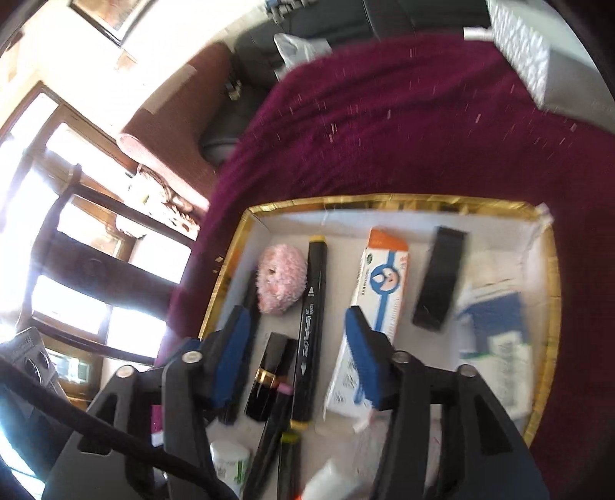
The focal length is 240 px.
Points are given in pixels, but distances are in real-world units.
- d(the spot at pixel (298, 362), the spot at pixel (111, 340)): 2715 mm
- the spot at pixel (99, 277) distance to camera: 429 mm
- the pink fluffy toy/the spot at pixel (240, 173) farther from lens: The spot at pixel (240, 173)
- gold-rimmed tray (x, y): (384, 200)
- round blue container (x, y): Round blue container not visible
